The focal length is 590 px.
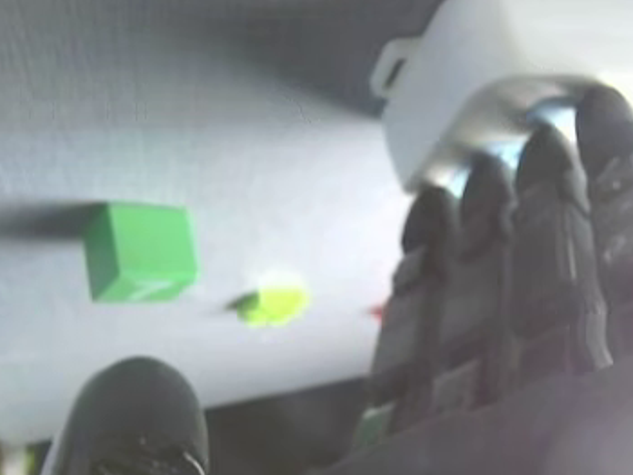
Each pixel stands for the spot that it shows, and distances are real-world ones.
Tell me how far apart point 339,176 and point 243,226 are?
0.058 m

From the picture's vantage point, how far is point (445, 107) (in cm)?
16.9

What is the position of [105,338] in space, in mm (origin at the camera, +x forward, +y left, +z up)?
(433, 142, -71)

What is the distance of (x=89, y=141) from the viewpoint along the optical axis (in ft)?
0.684

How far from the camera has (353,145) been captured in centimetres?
24.2

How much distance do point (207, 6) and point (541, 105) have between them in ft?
0.291

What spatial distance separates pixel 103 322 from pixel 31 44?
262 millimetres

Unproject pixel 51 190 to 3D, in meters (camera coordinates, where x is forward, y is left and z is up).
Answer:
(0.232, 0.091, 0.015)

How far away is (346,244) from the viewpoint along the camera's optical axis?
0.351 metres

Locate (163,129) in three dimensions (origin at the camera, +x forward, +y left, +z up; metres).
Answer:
(0.209, 0.048, 0.034)

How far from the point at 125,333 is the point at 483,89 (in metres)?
0.337

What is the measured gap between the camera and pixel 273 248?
33.4 cm

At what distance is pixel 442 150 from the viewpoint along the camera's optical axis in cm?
16.9

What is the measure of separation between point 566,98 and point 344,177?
0.406 ft

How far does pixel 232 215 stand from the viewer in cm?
28.5

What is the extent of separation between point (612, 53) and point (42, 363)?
1.407 ft

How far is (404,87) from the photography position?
19.4cm

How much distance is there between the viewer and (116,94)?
0.620 feet
